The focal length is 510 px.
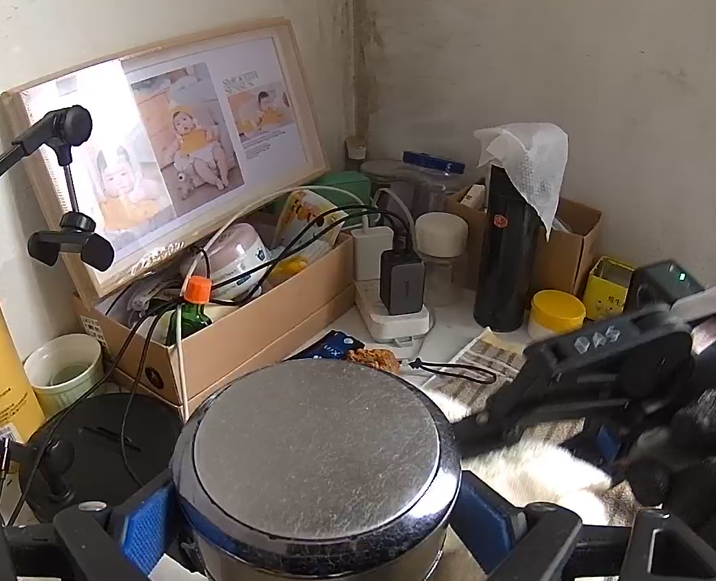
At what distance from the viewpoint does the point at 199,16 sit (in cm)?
53.4

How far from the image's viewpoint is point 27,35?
0.374m

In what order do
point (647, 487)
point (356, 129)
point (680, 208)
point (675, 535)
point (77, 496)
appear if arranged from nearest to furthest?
1. point (675, 535)
2. point (647, 487)
3. point (77, 496)
4. point (680, 208)
5. point (356, 129)

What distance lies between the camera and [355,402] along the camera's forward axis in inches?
5.22

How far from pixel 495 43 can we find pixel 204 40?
1.271 feet

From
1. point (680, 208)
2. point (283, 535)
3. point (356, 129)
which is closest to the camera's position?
point (283, 535)

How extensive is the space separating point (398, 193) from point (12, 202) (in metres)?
0.504

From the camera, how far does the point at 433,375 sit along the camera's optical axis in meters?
0.527

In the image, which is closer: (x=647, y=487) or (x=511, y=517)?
(x=511, y=517)

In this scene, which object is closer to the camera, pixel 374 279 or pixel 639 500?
pixel 639 500

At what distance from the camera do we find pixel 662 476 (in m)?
0.189

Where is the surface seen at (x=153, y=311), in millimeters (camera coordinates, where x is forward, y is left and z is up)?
(434, 181, -15)

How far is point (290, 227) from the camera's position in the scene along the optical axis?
25.34 inches

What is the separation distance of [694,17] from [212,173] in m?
0.630

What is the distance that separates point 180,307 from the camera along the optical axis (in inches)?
17.23

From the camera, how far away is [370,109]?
0.820 metres

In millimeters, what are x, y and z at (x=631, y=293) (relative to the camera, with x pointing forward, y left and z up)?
(259, -153, 3)

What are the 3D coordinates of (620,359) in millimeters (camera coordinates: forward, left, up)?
(186, -105, -24)

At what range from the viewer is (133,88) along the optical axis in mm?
476

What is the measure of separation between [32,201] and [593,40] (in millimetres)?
683

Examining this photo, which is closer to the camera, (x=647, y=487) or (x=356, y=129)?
(x=647, y=487)

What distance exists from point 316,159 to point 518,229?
0.298 meters

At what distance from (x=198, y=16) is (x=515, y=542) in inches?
24.56
